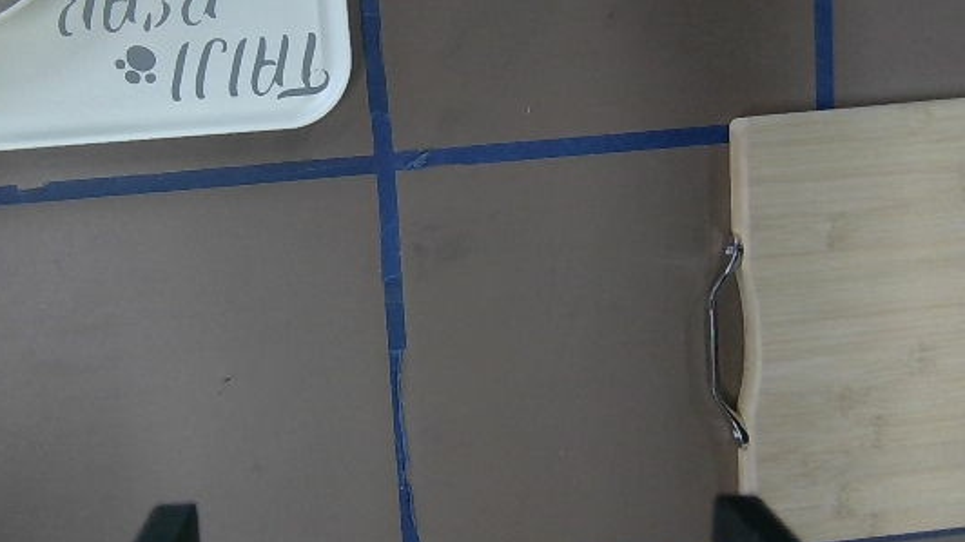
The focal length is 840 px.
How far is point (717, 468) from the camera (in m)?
0.473
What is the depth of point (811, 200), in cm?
44.2
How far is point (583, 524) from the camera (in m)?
0.474
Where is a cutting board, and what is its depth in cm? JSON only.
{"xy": [846, 196], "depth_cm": 44.3}
